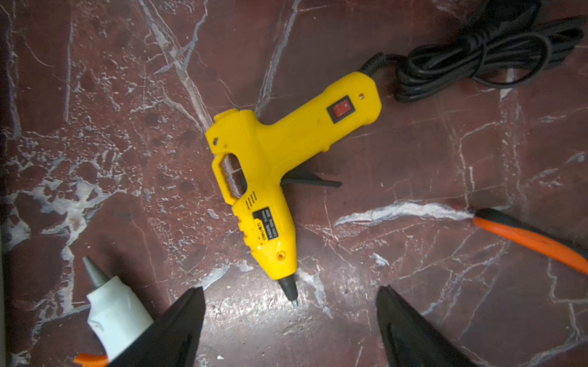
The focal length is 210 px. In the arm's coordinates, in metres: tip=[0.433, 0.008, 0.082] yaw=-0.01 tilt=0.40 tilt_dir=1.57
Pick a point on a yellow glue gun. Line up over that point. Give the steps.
Yellow glue gun: pixel (273, 152)
Spot straight below the gripper: (290, 257)
Offset right in the picture ≈ -0.012 m
Offset up in the picture ≈ 0.065 m
Picture right, in the arm's axes = (cos(yaw), sin(yaw)) = (cos(-0.01), sin(-0.01)) = (1.000, -0.010)
Picture up, in the arm's axes = (-sin(yaw), cos(yaw)) = (0.010, 1.000)
Move = offset right × picture right + offset up × picture up = -0.012 × (1.000, -0.010) + 0.065 × (0.010, 1.000) = (-0.011, 0.065) m
Target = tip + move = (0.433, 0.008) + (-0.011, 0.065) = (0.422, 0.073) m
Length of the move = √((-0.011)² + 0.065²) = 0.066 m
Lined up before the move (within 0.02 m)? 0.066 ≥ 0.02, so no
